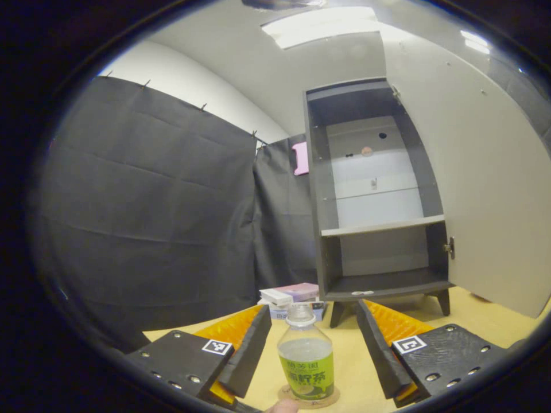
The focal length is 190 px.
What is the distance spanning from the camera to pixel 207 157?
45.80 inches

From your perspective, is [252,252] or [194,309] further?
[252,252]

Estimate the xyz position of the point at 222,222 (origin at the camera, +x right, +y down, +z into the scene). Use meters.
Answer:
(-0.343, 0.117, 1.152)

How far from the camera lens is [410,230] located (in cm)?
56.7

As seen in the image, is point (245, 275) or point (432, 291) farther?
point (245, 275)

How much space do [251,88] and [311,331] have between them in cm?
268.0

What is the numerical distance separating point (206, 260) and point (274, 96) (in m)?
2.39

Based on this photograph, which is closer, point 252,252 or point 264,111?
point 252,252

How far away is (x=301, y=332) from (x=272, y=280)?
41.49 inches

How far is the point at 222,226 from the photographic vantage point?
1.15 m

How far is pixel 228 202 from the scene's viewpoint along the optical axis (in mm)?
1226

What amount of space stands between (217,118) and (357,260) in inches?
57.85

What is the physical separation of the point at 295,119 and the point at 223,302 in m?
2.86

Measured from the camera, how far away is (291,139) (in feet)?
4.93

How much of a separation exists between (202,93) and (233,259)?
1827mm

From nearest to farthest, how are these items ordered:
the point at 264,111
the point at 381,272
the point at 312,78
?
the point at 381,272
the point at 312,78
the point at 264,111

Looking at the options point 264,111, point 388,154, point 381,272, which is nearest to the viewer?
point 381,272

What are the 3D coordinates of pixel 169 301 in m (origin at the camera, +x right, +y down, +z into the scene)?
(-0.594, 0.549, 0.726)

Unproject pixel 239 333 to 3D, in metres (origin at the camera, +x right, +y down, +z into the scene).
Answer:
(-0.029, 0.096, 0.095)

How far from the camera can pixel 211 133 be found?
1.22 m

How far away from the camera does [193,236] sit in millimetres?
972

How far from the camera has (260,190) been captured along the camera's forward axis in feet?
4.53

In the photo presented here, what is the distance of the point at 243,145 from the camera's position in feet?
4.83
